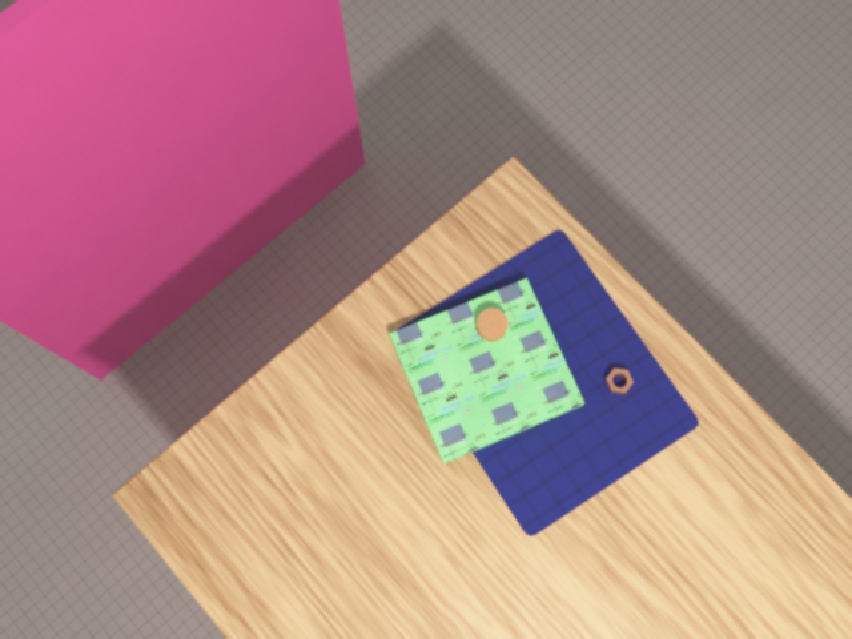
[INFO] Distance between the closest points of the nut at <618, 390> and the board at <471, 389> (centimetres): 3.4 cm
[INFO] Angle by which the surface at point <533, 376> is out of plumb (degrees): 90 degrees
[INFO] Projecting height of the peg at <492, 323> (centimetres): 1.8 cm
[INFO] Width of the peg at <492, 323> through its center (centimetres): 3.4 cm
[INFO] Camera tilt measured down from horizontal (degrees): 75 degrees
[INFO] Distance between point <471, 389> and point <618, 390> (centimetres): 16.0 cm
